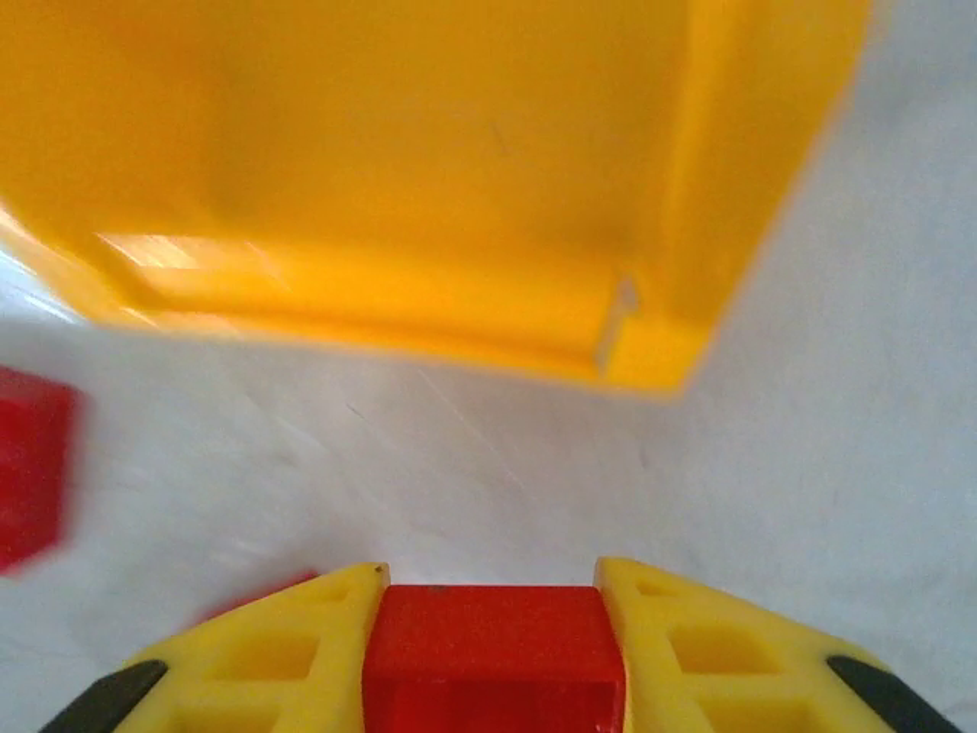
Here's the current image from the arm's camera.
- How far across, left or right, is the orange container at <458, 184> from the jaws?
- Something like 7 mm left.
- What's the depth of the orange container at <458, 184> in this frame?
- About 136 mm.
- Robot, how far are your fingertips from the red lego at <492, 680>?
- Around 29 mm, I'd say.
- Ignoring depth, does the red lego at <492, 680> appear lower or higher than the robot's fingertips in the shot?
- In the shot, the red lego at <492, 680> appears lower than the robot's fingertips.
